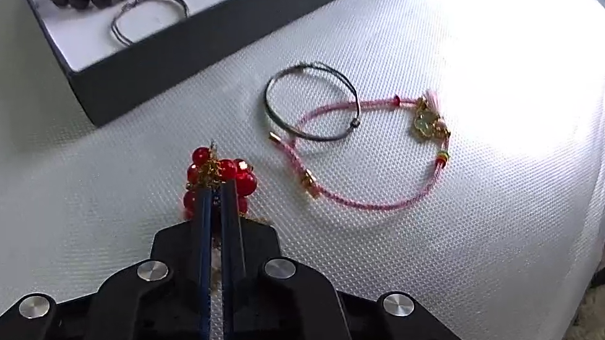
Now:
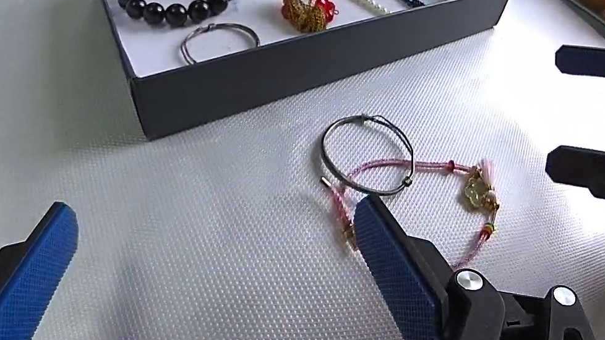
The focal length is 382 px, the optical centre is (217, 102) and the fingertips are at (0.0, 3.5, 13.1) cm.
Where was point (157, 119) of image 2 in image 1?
[101, 106]
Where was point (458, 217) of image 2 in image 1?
[412, 150]
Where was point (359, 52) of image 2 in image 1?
[288, 2]
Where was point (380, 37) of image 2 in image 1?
out of view
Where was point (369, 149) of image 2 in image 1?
[312, 96]
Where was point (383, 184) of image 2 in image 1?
[332, 129]
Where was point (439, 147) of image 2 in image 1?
[382, 84]
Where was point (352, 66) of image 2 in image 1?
[283, 17]
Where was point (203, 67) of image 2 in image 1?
[137, 47]
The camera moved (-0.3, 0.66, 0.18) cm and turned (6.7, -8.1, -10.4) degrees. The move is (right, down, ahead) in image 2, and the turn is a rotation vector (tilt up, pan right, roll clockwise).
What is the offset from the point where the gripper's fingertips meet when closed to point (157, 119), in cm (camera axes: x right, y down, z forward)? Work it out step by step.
Same point in image 1: (101, 106)
Lens distortion: small
Corrected for the turn = (101, 106) rotated by (-6.7, 8.1, 10.4) degrees = (154, 134)
Disparity in y = 134 - 119 = 15 px
Pixels from centre = 134 - 102 = 32 px
Depth = (focal length * move down - pixels from centre * move ahead) / disparity = (382 * 0.66 - 32 * 0.18) / 15 = (252.12 - 5.76) / 15 = 246.36 / 15 = 16.4 cm
Right of the camera = (x - centre x) * depth / focal length = (157 - 217) * 16.4 / 382 = -2.6 cm
Down from the camera = (y - centre y) * depth / focal length = (119 - 102) * 16.4 / 382 = 0.7 cm
Offset = (right, down, depth) - fingertips = (-2.6, 0.7, 16.4) - (0.0, 3.5, 13.1) = (-2.6, -2.8, 3.3) cm
Between the fingers? no
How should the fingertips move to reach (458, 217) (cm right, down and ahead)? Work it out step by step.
Same point in image 1: (412, 150)
Lens distortion: too large to triangulate
Depth by eye: about 14.6 cm
Right of the camera: about 11.2 cm
Down from the camera: about 5.4 cm
Offset = (right, down, depth) - fingertips = (11.2, 5.4, 14.6) - (0.0, 3.5, 13.1) = (11.2, 1.9, 1.5) cm
Between the fingers? no
